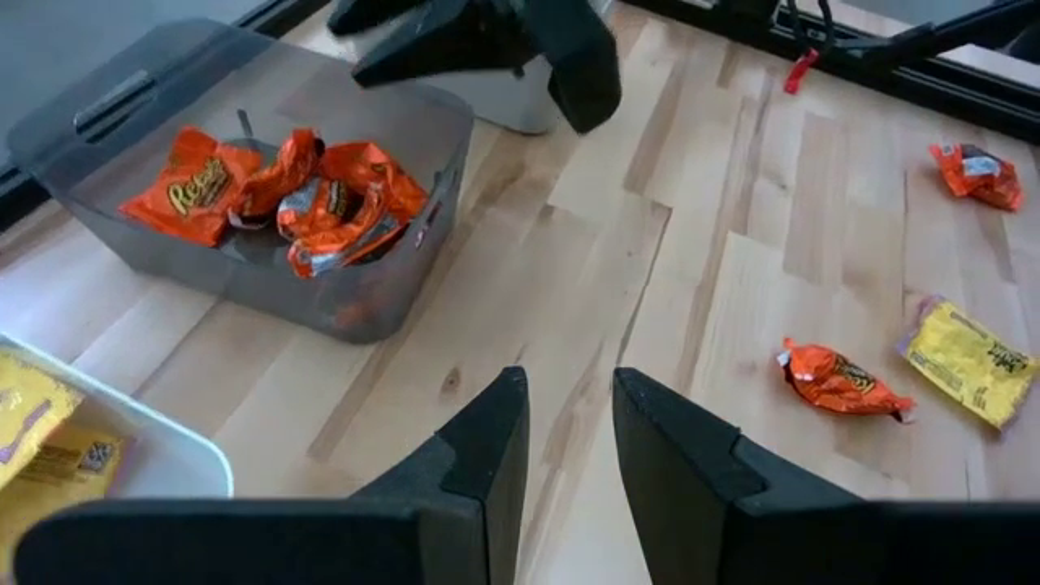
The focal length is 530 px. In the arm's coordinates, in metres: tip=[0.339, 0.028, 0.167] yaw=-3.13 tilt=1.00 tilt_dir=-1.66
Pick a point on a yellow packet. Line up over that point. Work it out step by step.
Yellow packet: pixel (983, 372)
Going straight down, the gripper lands at: (489, 558)
Gap right in the picture ≈ 0.317 m
Gap up in the picture ≈ 0.115 m
Picture right, in the arm's axes = (cos(yaw), sin(yaw)) = (cos(-3.13), sin(-3.13)) = (-1.000, -0.012)
Picture up, in the arm's axes = (-sin(yaw), cos(yaw)) = (0.012, -1.000)
Move = gap right × picture right + gap up × picture up = 0.317 × (-1.000, -0.012) + 0.115 × (0.012, -1.000) = (-0.316, -0.119) m
Target = tip + move = (0.339, 0.028) + (-0.316, -0.119) = (0.023, -0.091) m
Distance to move = √((-0.316)² + (-0.119)²) = 0.338 m
Lined up to begin with (within 0.02 m)? 0.338 ≥ 0.02, so no
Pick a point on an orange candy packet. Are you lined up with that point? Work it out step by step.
Orange candy packet: pixel (832, 382)
Going straight down, the gripper lands at: (489, 558)
Gap right in the picture ≈ 0.196 m
Gap up in the picture ≈ 0.096 m
Picture right, in the arm's axes = (cos(yaw), sin(yaw)) = (cos(-3.13), sin(-3.13)) = (-1.000, -0.012)
Picture up, in the arm's axes = (-sin(yaw), cos(yaw)) = (0.012, -1.000)
Move = gap right × picture right + gap up × picture up = 0.196 × (-1.000, -0.012) + 0.096 × (0.012, -1.000) = (-0.195, -0.098) m
Target = tip + move = (0.339, 0.028) + (-0.195, -0.098) = (0.144, -0.070) m
Distance to move = √((-0.195)² + (-0.098)²) = 0.218 m
Lined up (within 0.02 m)? 0.218 ≥ 0.02, so no
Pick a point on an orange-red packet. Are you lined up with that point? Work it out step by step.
Orange-red packet: pixel (283, 177)
Going straight down, the gripper lands at: (489, 558)
Gap right in the picture ≈ -0.138 m
Gap up in the picture ≈ 0.199 m
Picture right, in the arm's axes = (cos(yaw), sin(yaw)) = (cos(-3.13), sin(-3.13)) = (-1.000, -0.012)
Picture up, in the arm's axes = (-sin(yaw), cos(yaw)) = (0.012, -1.000)
Move = gap right × picture right + gap up × picture up = -0.138 × (-1.000, -0.012) + 0.199 × (0.012, -1.000) = (0.140, -0.197) m
Target = tip + move = (0.339, 0.028) + (0.140, -0.197) = (0.479, -0.169) m
Distance to move = √(0.140² + (-0.197)²) = 0.242 m
Lined up (within 0.02 m)? 0.242 ≥ 0.02, so no
